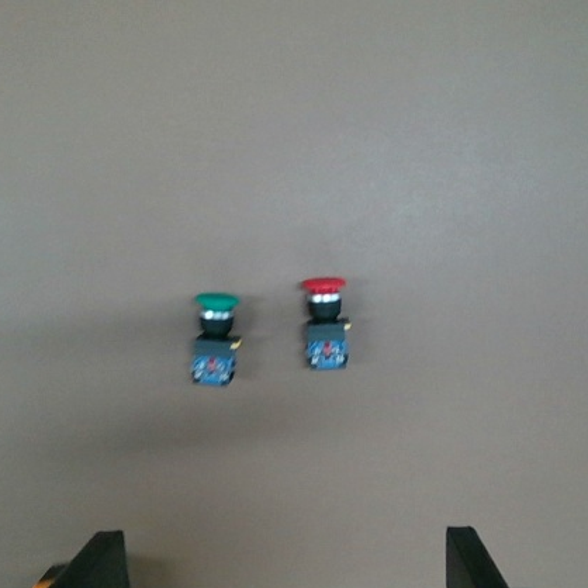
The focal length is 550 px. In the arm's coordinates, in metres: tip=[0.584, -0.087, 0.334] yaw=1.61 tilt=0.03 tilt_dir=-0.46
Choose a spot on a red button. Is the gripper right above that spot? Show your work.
Red button: at (324, 325)
Spot straight below the gripper: (311, 356)
Gap right in the image ≈ 0.011 m
Gap up in the image ≈ 0.027 m
Image right, in the arm's axes = (cos(yaw), sin(yaw)) = (cos(1.61), sin(1.61)) = (-0.039, 0.999)
Image up, in the arm's axes = (-sin(yaw), cos(yaw)) = (-0.999, -0.039)
Move = gap right × image right + gap up × image up = 0.011 × (-0.039, 0.999) + 0.027 × (-0.999, -0.039) = (-0.027, 0.010) m
New position = tip + move = (0.584, -0.087) + (-0.027, 0.010) = (0.557, -0.077) m
Length of the move = √((-0.027)² + 0.010²) = 0.029 m
Lined up (within 0.02 m)? 0.029 ≥ 0.02, so no
